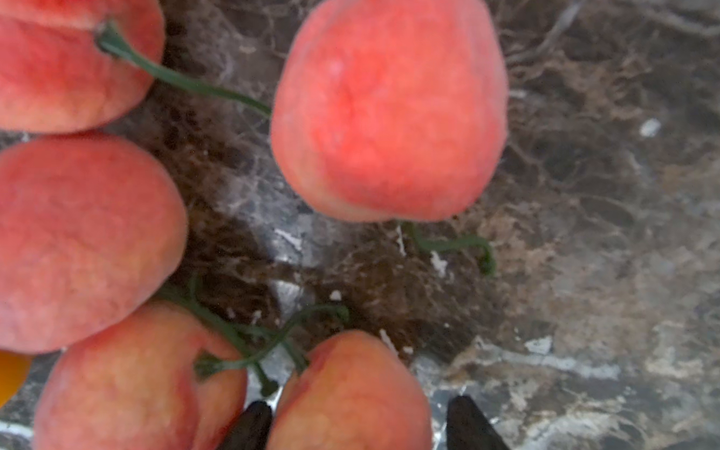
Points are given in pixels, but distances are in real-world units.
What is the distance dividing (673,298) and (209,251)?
125mm

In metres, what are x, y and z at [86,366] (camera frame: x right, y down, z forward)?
(-0.053, 0.026, 0.071)

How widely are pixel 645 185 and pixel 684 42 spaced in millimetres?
30

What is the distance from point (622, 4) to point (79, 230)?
0.116 m

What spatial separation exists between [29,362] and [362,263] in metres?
0.101

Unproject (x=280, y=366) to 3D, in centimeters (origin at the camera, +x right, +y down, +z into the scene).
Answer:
(-2.4, 3.9, 11.0)

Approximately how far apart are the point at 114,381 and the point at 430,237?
75mm

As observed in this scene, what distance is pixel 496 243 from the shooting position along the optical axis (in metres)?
0.095

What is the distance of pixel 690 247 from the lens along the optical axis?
0.301 ft

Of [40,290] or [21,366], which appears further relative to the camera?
[21,366]

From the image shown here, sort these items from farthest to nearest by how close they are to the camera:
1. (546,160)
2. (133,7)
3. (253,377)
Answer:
(253,377), (546,160), (133,7)

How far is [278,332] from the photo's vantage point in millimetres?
101

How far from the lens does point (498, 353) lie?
0.344 ft

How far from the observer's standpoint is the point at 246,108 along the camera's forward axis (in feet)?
0.287

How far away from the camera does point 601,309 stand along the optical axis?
99 millimetres

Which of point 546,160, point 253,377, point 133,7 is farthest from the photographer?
point 253,377

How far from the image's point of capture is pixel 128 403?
0.071 metres

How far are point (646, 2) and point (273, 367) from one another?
126mm

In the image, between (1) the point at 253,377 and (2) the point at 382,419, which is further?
(1) the point at 253,377

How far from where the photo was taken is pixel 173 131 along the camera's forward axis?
0.090 meters

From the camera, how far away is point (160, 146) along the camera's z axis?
0.301 ft

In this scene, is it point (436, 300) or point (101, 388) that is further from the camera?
point (436, 300)

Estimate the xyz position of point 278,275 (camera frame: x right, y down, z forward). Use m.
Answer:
(-0.023, 0.013, 0.101)
